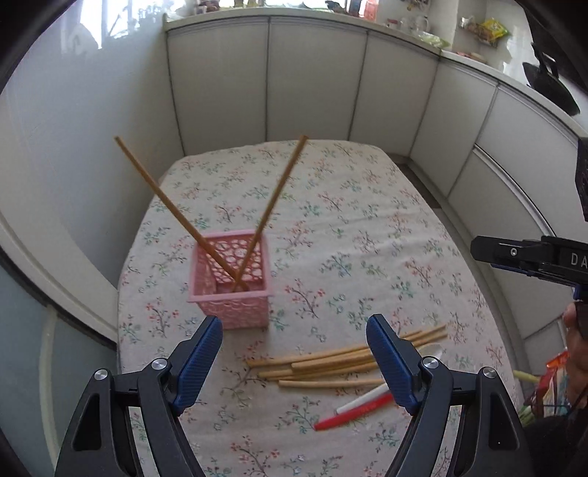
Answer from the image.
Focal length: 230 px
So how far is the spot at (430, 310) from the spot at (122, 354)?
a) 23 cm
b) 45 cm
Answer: b
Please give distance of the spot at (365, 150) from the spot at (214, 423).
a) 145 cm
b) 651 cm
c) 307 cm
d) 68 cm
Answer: d
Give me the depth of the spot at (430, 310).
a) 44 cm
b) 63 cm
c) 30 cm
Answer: c
